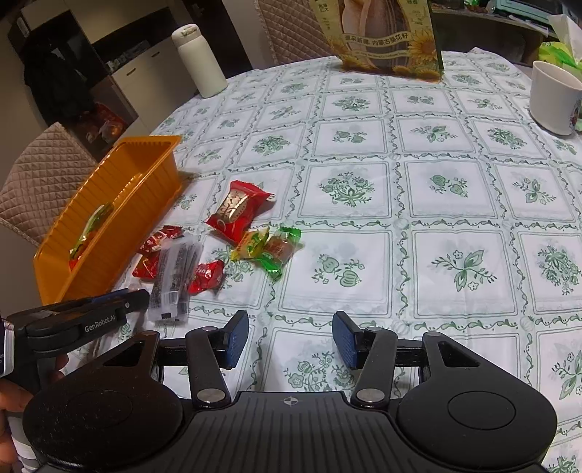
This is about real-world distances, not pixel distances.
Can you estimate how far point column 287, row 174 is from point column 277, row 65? approx 100 cm
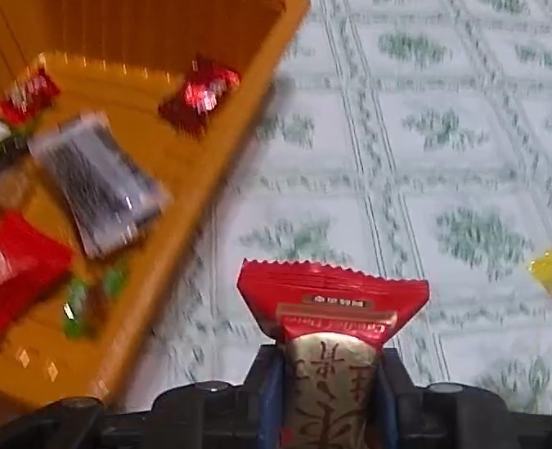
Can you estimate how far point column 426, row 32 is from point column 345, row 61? approx 8 cm
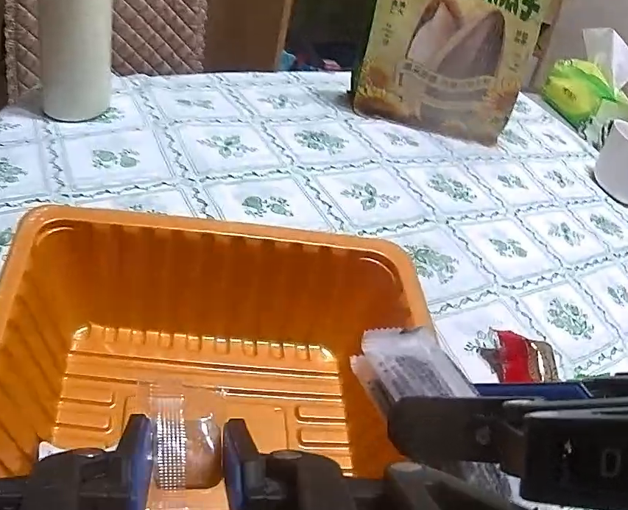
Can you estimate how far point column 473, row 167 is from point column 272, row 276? approx 35 cm
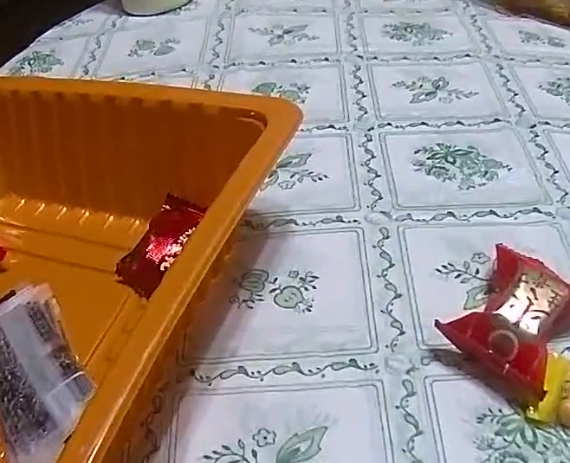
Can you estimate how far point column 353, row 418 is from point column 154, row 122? approx 16 cm
